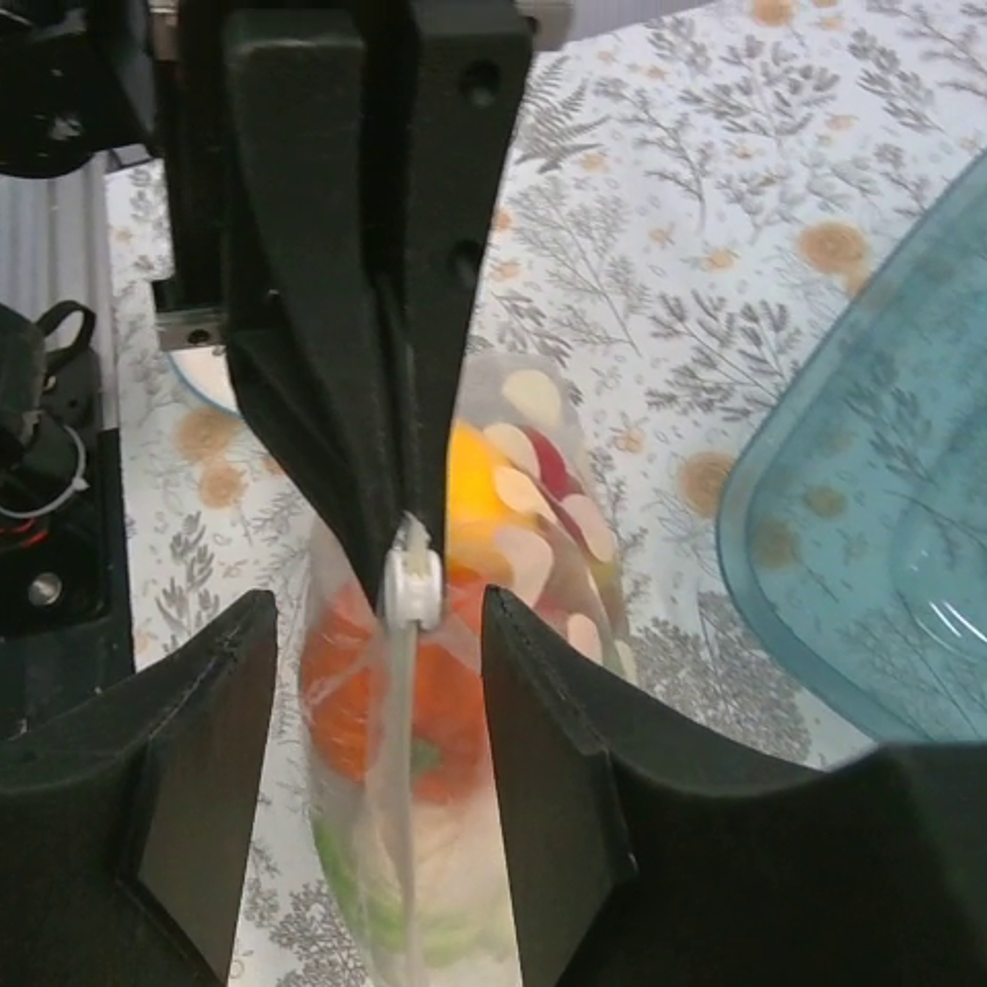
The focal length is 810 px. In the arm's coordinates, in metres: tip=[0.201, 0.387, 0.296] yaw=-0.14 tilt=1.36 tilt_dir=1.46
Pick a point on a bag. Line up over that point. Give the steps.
Bag: pixel (436, 842)
Where the gripper would land: (397, 648)
Offset right in the image ≈ 0.002 m
Offset up in the image ≈ -0.034 m
Image right, in the arm's axes = (cos(yaw), sin(yaw)) = (cos(-0.14), sin(-0.14)) = (0.990, -0.140)
Image up, in the arm's axes = (-sin(yaw), cos(yaw)) = (0.140, 0.990)
Move = offset right × image right + offset up × image up = 0.002 × (0.990, -0.140) + (-0.034) × (0.140, 0.990) = (-0.003, -0.034) m
Goal = tip + move = (0.201, 0.387) + (-0.003, -0.034) = (0.198, 0.353) m
Distance to move = √((-0.003)² + (-0.034)²) = 0.034 m
Lined up before moving (within 0.02 m)? 0.034 ≥ 0.02, so no
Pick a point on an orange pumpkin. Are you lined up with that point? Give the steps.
Orange pumpkin: pixel (451, 749)
Where the gripper would land: (397, 648)
Offset right in the image ≈ 0.007 m
Offset up in the image ≈ -0.013 m
Image right, in the arm's axes = (cos(yaw), sin(yaw)) = (cos(-0.14), sin(-0.14)) = (0.990, -0.140)
Image up, in the arm's axes = (-sin(yaw), cos(yaw)) = (0.140, 0.990)
Move = offset right × image right + offset up × image up = 0.007 × (0.990, -0.140) + (-0.013) × (0.140, 0.990) = (0.005, -0.014) m
Goal = tip + move = (0.201, 0.387) + (0.005, -0.014) = (0.206, 0.373) m
Distance to move = √(0.005² + (-0.014)²) = 0.015 m
Lined up (within 0.02 m)? 0.015 < 0.02, so yes
